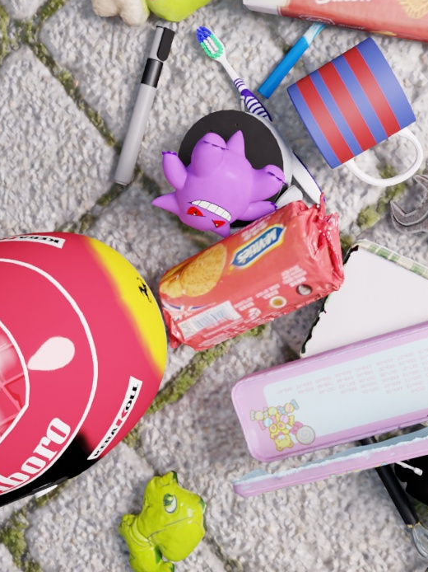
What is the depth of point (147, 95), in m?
0.660
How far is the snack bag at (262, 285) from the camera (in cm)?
60.9
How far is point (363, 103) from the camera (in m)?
0.567
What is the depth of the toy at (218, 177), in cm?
59.3
